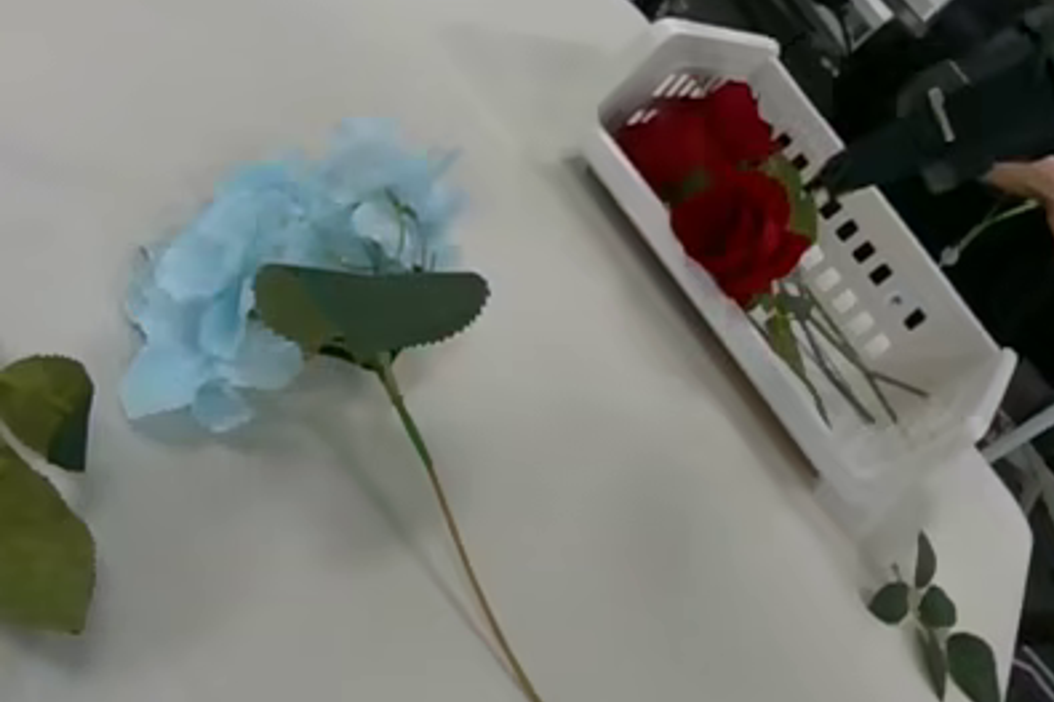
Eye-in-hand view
Across, is the red bloom @ [745, 233] bigger than 3.2 centimetres?
Answer: Yes
How far back from the lens is the blue flower @ [193, 310]?
Answer: Roughly 38.4 centimetres from the viewpoint.
What's the length of the vector from the blue flower @ [193, 310] to the stem @ [388, 383]?
Answer: Looks like 9.1 centimetres.
